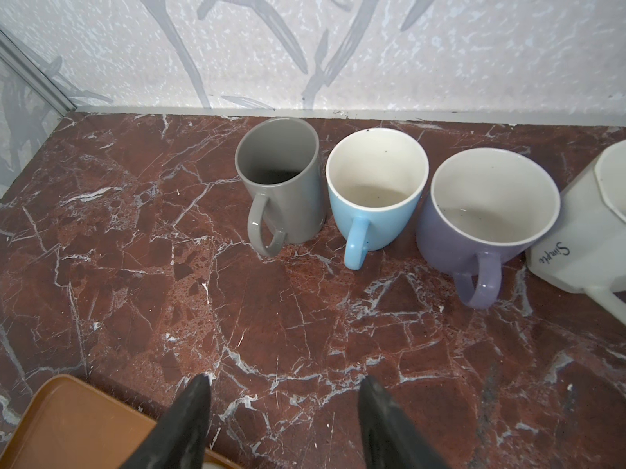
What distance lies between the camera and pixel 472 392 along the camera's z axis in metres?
0.247

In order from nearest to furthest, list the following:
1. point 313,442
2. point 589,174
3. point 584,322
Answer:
point 589,174 → point 313,442 → point 584,322

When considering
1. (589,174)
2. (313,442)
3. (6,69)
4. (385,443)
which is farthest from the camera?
(6,69)

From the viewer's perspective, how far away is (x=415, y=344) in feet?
0.877

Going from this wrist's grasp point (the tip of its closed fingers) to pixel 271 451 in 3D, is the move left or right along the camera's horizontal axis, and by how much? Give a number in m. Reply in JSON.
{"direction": "left", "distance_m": 0.026}

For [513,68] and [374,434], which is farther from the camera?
[513,68]

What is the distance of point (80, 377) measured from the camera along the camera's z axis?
0.282 m

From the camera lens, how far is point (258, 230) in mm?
232

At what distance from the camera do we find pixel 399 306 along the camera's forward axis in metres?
0.283

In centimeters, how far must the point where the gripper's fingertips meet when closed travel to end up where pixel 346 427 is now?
19.1

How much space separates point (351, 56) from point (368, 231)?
275 millimetres

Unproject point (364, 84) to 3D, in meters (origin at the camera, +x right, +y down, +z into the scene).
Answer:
(0.072, -0.208, 0.405)

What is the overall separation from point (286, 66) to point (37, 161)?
0.538 m

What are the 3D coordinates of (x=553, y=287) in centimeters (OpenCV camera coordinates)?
(22.1, 4.7, 27.8)

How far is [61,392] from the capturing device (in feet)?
0.898

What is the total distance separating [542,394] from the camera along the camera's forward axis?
0.243 metres

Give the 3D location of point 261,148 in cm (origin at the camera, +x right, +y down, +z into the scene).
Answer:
(-5.5, -8.4, 27.0)

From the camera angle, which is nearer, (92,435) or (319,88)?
(92,435)

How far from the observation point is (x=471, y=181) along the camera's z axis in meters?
0.272

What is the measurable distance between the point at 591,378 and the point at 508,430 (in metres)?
0.079

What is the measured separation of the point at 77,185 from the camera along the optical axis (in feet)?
1.401

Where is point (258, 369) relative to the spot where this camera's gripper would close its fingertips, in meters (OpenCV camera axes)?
(-0.045, 0.080, 0.176)

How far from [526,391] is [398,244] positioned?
0.154 meters

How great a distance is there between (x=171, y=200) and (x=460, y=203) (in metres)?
0.380

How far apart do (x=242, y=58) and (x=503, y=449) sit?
20.60 inches

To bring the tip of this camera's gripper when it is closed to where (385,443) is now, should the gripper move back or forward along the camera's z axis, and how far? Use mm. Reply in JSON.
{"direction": "back", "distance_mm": 20}

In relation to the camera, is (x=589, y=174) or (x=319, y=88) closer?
(x=589, y=174)
